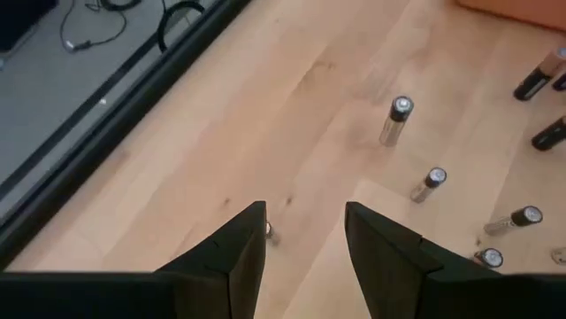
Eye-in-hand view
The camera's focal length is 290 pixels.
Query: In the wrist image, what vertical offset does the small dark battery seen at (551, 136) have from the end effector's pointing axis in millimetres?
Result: up: 1 mm
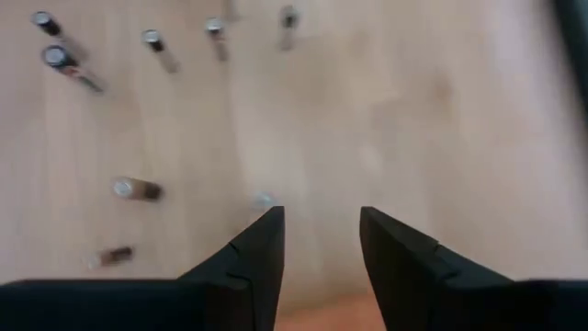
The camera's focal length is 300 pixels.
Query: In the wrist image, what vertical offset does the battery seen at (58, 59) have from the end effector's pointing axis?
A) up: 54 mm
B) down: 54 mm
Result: A)
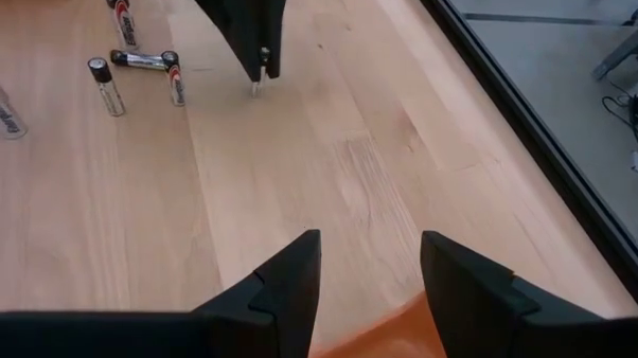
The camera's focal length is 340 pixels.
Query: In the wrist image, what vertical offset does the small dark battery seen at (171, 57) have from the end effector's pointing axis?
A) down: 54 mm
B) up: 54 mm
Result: B)
